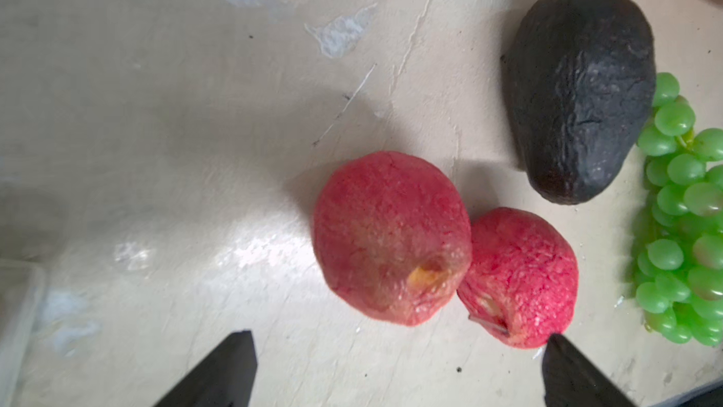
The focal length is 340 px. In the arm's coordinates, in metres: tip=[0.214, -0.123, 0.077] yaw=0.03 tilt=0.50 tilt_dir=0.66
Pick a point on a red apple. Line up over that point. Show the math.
Red apple: at (392, 245)
Where the gripper would land: (370, 314)
Gap right in the picture ≈ 0.007 m
Gap up in the picture ≈ 0.022 m
Picture right, in the arm's axes = (cos(yaw), sin(yaw)) = (cos(0.03), sin(0.03)) = (1.000, 0.030)
Picture up, in the arm's axes = (-sin(yaw), cos(yaw)) = (-0.030, 1.000)
Move = gap right · picture right + gap up · picture up = 0.007 · (1.000, 0.030) + 0.022 · (-0.030, 1.000) = (0.006, 0.022) m
New position = tip + move = (0.214, -0.123) + (0.006, 0.022) = (0.220, -0.101) m
Distance to move = √(0.006² + 0.022²) = 0.023 m
Already lined up (within 0.02 m)? 0.023 ≥ 0.02, so no
